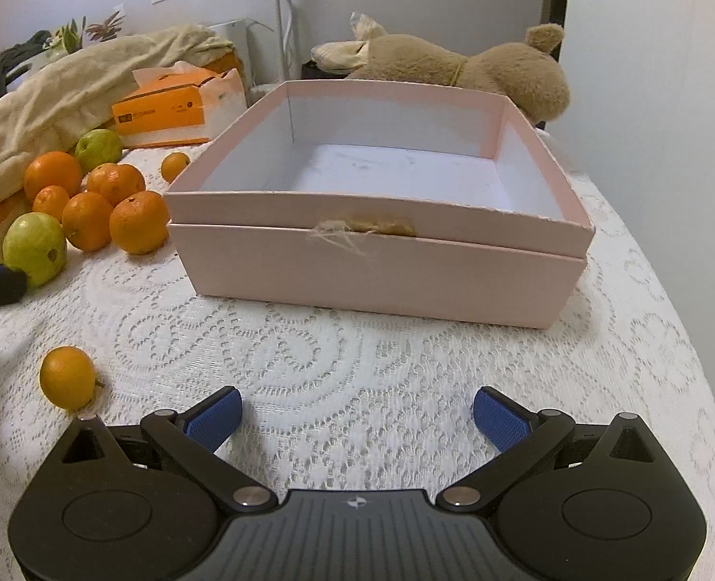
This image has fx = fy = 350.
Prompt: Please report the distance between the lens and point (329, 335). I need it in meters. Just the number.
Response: 0.172

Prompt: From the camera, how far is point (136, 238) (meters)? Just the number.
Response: 0.203

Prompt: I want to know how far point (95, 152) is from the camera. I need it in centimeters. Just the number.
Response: 31.0

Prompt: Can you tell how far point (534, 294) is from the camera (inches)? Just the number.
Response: 5.9

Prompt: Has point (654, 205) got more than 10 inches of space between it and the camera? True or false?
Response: true

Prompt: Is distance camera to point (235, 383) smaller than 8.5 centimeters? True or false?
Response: false

